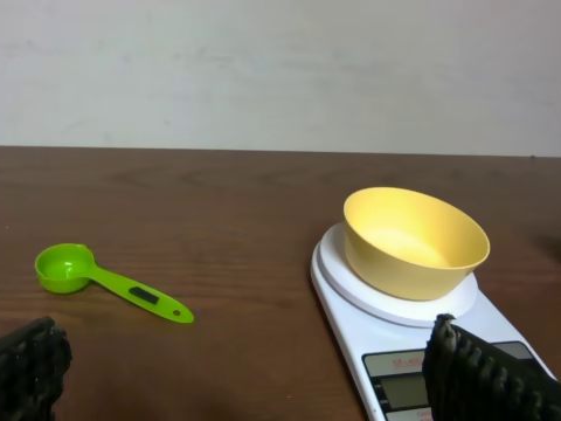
the pale wall located at (248, 70) z distance from camera: 56.3 cm
pixel (292, 226)/pixel (28, 402) closer to camera: pixel (28, 402)
range offset pixel (173, 288) behind pixel (372, 351): 5.3 cm
pixel (134, 118) depth estimate: 55.4 cm
pixel (165, 386) camera range: 25.3 cm
lens-to-pixel (221, 138) distance: 60.6 cm
pixel (292, 226) to the pale wall located at (248, 70) straight line: 26.0 cm
